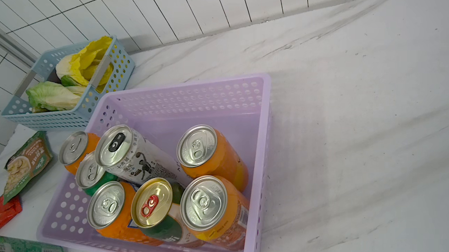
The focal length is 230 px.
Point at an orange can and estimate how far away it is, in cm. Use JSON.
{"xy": [214, 206], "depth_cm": 24.0}
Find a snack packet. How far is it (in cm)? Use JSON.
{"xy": [32, 157], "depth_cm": 56.3}
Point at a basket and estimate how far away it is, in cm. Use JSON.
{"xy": [74, 118], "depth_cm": 50.6}
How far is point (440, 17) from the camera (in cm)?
39.2
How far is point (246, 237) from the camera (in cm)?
24.6
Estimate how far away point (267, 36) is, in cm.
50.7
